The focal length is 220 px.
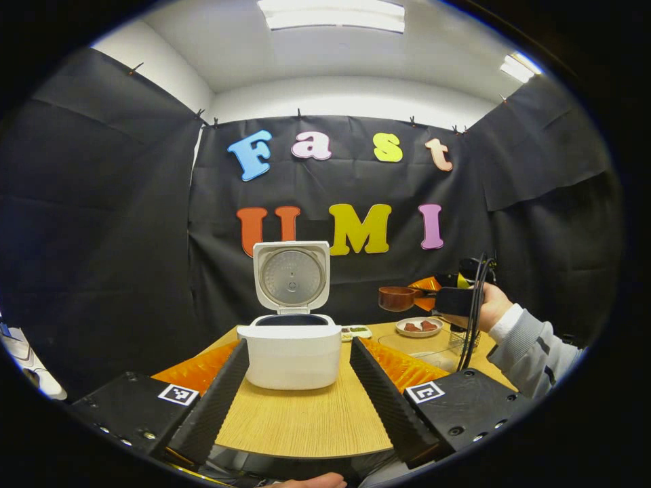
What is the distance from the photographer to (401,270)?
40.97 inches

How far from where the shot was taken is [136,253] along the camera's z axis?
590mm

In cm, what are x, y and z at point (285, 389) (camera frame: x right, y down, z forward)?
(-7.5, 34.4, 35.0)

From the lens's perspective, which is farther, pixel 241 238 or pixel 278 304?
pixel 241 238

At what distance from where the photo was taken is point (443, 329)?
0.701 metres

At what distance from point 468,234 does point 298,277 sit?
99.3 centimetres

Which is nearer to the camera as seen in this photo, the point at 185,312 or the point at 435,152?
the point at 185,312

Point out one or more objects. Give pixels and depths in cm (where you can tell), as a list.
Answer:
- spoon bowl (396, 298)
- white rice cooker (289, 352): 35.2 cm

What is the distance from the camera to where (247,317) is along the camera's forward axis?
0.944 meters

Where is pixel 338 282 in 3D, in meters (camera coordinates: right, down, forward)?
(0.065, 0.207, 1.020)

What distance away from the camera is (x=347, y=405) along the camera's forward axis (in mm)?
314

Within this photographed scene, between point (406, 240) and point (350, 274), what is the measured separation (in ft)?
1.141

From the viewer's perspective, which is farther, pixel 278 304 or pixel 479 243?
pixel 479 243

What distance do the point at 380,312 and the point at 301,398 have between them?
750 millimetres

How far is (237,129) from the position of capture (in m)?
1.026

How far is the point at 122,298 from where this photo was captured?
49.3 cm

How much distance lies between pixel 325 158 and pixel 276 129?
353 mm

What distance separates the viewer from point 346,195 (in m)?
1.046
